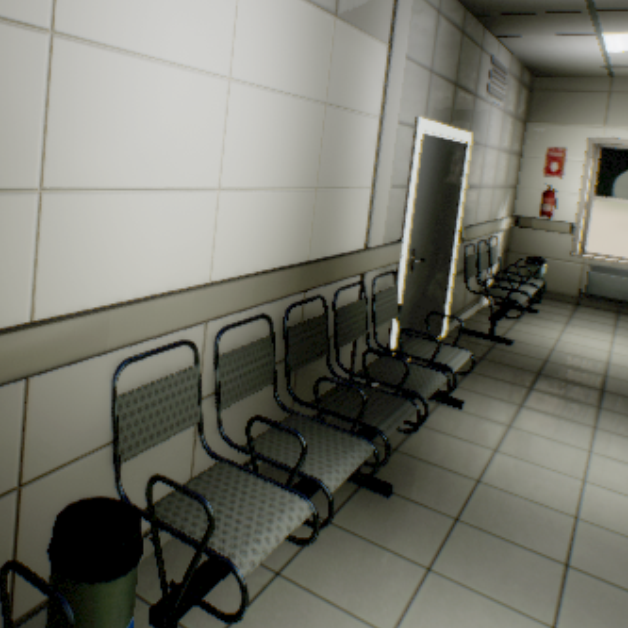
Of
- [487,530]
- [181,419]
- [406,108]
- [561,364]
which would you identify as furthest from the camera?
[561,364]

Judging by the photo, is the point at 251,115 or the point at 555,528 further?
the point at 555,528

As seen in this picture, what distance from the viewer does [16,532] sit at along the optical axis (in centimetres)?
207

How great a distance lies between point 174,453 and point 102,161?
4.70 ft

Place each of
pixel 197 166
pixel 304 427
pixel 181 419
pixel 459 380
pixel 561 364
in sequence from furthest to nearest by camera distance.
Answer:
pixel 561 364
pixel 459 380
pixel 304 427
pixel 181 419
pixel 197 166

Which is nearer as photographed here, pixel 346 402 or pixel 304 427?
pixel 304 427

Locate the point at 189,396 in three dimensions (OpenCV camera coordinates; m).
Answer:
(-0.55, 0.34, 2.67)

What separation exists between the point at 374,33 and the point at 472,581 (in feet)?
10.1

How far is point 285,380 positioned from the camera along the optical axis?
12.2 feet

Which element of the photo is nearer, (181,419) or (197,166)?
(197,166)

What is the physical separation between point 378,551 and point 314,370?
3.96 ft

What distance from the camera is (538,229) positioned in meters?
9.66

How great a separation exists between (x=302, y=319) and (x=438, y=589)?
58.4 inches

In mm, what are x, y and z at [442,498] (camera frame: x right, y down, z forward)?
(659, 964, 3727)

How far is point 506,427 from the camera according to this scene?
4851mm

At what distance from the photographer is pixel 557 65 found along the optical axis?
320 inches

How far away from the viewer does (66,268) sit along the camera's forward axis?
1963 millimetres

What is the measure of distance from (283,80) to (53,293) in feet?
5.48

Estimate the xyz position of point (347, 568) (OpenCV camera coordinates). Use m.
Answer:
(0.11, 1.09, 3.00)

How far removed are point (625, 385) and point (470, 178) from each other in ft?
8.03

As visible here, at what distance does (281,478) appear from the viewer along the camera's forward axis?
3.62 m

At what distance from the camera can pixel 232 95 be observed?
2577 millimetres

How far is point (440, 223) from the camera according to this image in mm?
6071
